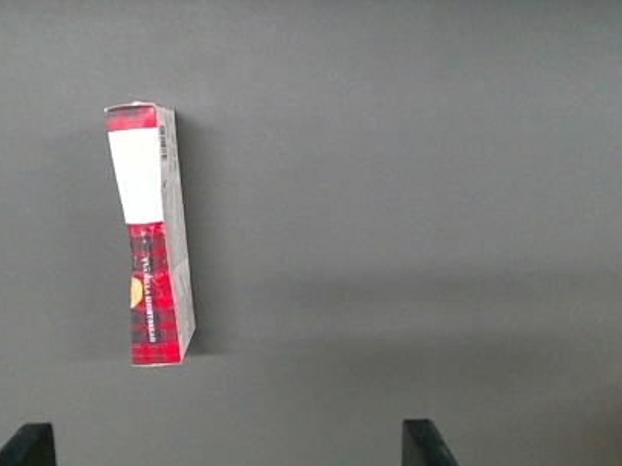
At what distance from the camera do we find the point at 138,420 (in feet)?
1.84

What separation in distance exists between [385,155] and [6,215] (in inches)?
13.52

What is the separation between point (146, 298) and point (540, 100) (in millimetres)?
376

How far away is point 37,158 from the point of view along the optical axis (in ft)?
1.67

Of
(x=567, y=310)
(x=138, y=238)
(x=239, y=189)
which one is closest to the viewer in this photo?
(x=138, y=238)

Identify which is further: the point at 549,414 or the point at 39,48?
the point at 549,414

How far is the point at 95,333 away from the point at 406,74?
1.201 ft

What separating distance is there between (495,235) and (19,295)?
0.44 metres

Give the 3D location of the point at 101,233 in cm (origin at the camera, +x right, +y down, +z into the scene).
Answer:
(-19.0, 0.1, 52.6)

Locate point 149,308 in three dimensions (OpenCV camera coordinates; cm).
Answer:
(-13.2, 6.2, 47.5)

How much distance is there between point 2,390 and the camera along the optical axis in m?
0.55

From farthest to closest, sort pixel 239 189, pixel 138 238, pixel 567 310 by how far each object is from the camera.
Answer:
pixel 567 310
pixel 239 189
pixel 138 238

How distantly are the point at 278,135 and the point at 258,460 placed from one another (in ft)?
1.03

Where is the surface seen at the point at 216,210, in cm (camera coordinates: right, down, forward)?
(-8.5, -2.0, 52.9)

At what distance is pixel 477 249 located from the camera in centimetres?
55.3

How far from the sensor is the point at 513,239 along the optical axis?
553mm

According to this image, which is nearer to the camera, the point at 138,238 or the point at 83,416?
the point at 138,238

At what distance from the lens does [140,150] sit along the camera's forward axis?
43.1cm

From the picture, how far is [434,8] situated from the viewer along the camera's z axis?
1.675ft

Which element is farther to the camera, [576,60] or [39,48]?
[576,60]

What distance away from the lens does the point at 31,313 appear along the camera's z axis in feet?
1.75

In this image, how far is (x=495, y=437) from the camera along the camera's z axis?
592 mm

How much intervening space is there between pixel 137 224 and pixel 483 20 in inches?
13.24
